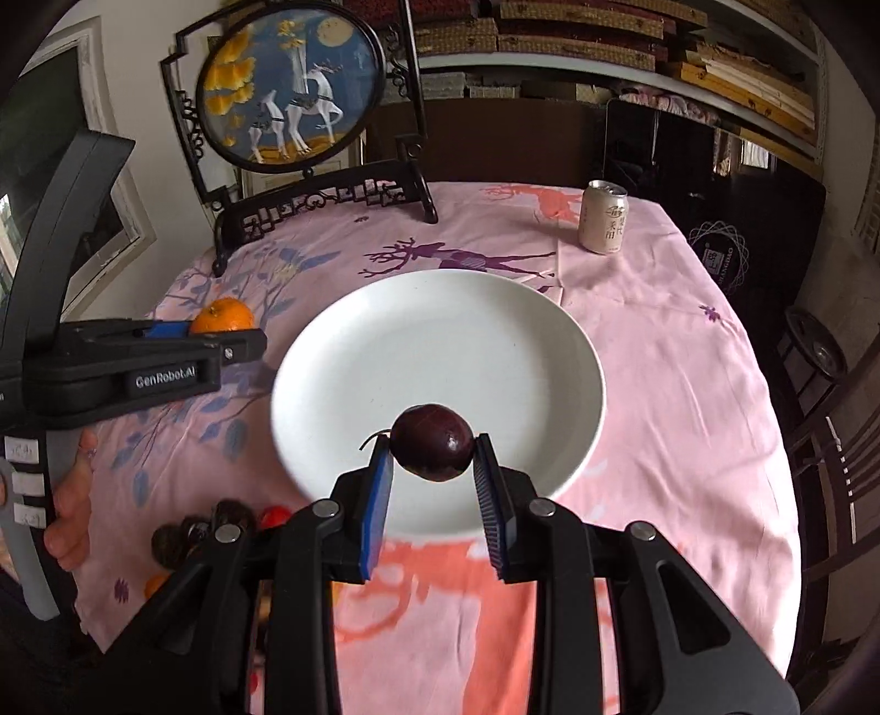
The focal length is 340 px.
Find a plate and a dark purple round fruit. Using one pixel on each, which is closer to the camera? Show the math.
Plate: pixel (440, 352), depth ≈ 29.8 cm
Dark purple round fruit: pixel (433, 443), depth ≈ 11.0 cm
Compare the depths: 11.0 < 29.8
Answer: dark purple round fruit
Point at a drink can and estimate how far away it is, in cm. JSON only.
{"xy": [603, 218], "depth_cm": 36.5}
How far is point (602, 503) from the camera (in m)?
0.20
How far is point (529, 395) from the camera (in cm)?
25.8
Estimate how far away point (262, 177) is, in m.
1.21
